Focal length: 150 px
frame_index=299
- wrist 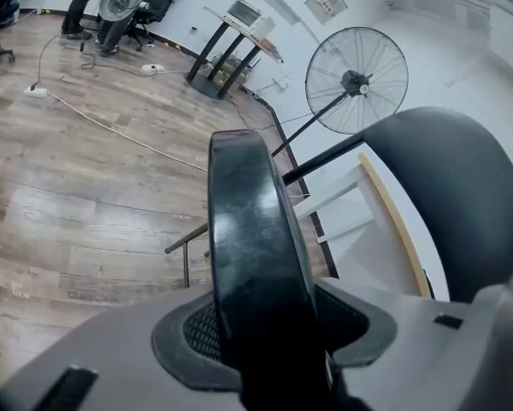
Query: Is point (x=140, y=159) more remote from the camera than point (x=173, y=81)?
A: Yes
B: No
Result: B
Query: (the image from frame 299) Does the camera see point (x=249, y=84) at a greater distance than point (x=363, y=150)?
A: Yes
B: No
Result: A
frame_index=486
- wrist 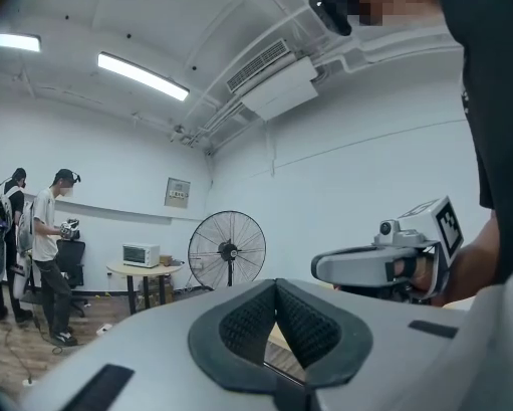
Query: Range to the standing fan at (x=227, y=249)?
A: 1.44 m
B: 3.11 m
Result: A
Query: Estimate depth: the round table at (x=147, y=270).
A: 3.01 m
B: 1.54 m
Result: B
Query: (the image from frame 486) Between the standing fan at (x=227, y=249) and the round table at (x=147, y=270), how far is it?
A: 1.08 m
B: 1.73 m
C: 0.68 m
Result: A
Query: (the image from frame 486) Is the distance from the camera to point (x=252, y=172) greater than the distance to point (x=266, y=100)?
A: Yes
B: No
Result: A
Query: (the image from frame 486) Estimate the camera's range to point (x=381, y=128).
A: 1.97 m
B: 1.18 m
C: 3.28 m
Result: B
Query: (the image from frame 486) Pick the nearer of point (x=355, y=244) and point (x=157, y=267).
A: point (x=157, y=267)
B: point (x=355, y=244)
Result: B
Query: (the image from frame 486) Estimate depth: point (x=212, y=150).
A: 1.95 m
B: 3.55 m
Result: B
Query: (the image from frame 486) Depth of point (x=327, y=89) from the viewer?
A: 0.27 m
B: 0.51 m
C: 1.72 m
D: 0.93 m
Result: C
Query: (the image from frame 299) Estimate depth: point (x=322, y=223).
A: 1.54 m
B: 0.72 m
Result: A
